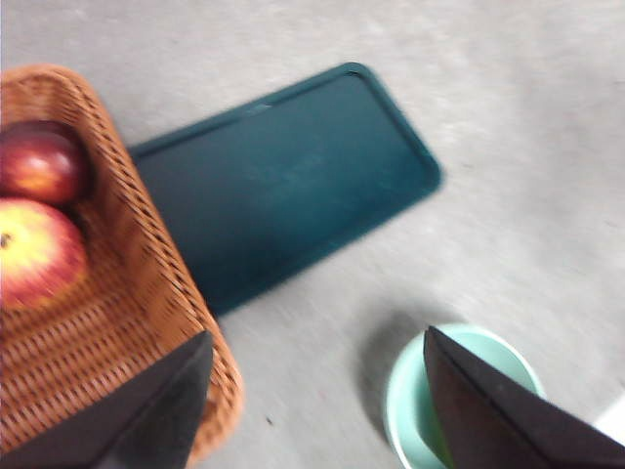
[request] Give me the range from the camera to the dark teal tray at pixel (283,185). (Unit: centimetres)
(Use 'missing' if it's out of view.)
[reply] 39.7 centimeters.
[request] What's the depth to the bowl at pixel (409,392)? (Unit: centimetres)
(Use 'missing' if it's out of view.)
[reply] 35.8 centimeters.
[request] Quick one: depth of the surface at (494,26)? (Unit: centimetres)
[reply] 52.8 centimeters.
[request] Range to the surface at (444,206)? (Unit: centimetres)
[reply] 42.8 centimeters.
